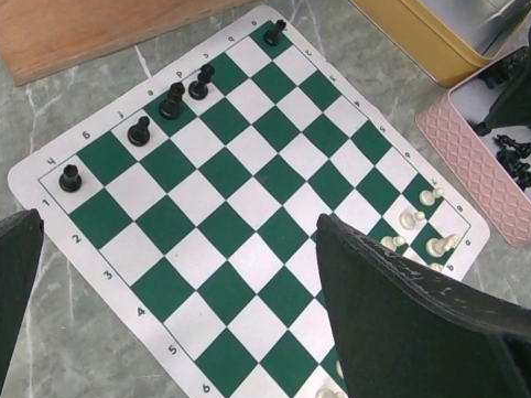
Query: Does the black pawn near column 69, row 181 lie left or right of the jaws?
Result: Left
Query: How far to go forward till I'm level with the black pawn near column 69, row 181? Report lengths in centimetres. No need to be exact. Spell it out.
Result: Fourteen centimetres
Query: What distance lies between the black chessmen near column 199, row 85 and the tips of the gripper? Report lengths in centimetres. No need to be exact. Spell it out.
Result: Thirty centimetres
Query: What's the distance between the gripper's fingertips and the board near column 183, row 226? Report lengths in centimetres. No need to be exact. Spell it out.
Result: Twenty-five centimetres
